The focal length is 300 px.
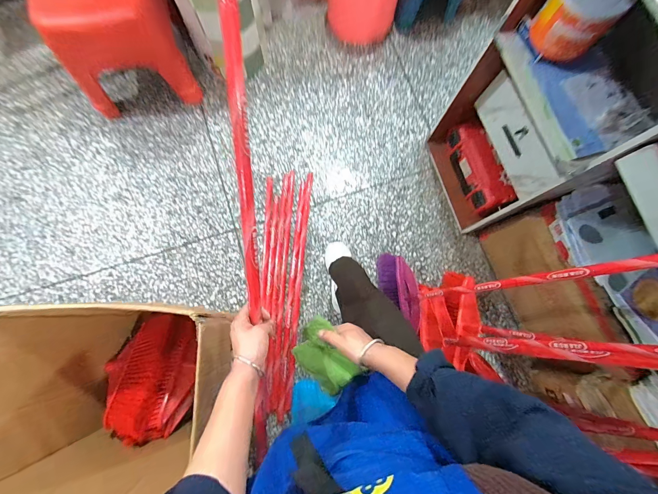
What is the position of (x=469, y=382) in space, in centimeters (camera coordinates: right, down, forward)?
(18.9, 18.2, 39.9)

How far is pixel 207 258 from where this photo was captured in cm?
103.5

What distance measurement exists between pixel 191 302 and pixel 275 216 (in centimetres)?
40.8

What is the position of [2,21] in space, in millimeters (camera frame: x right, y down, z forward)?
(-1180, -814, 1071)

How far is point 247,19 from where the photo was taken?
0.954 metres

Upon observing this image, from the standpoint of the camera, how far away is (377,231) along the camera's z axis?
41.92 inches

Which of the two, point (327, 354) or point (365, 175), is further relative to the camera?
point (365, 175)

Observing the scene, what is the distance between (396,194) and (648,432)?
32.70 inches

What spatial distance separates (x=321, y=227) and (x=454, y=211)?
1.620 feet

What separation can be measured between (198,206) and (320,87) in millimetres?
637

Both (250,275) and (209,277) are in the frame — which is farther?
(209,277)

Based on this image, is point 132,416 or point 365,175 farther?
point 365,175

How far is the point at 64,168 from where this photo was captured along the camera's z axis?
3.386 feet

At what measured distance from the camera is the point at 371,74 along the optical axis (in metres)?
1.135

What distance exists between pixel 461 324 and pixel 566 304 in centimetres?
27.7

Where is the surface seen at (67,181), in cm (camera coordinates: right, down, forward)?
(-90.6, -22.6, 102.8)

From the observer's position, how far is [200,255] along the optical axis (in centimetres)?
103.6

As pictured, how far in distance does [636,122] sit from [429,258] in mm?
604

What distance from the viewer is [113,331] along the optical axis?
0.859 meters

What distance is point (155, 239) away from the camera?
1.026m

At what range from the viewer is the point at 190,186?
1064 mm

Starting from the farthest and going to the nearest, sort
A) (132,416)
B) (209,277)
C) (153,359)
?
1. (209,277)
2. (153,359)
3. (132,416)

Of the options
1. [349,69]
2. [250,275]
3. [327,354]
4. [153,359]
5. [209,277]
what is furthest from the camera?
[349,69]
